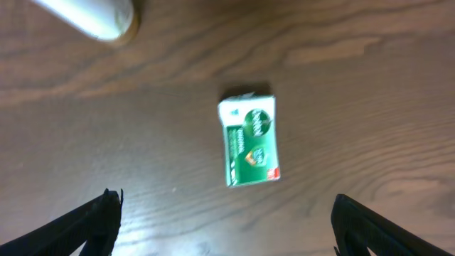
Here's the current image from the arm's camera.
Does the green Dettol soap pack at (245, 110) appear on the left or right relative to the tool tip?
Right.

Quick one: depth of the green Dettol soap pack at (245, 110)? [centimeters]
22.5 cm.

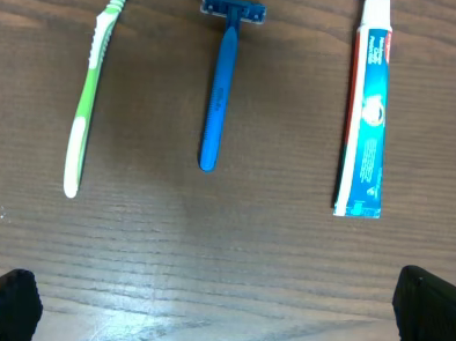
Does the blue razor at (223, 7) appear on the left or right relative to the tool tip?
Right.

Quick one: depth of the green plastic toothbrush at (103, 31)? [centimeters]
23.4 cm.

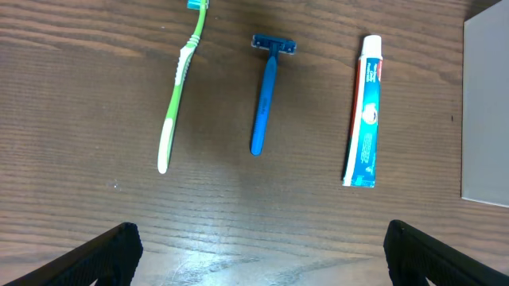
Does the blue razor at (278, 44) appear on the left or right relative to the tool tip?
Right.

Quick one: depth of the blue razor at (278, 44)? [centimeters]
24.4 cm.

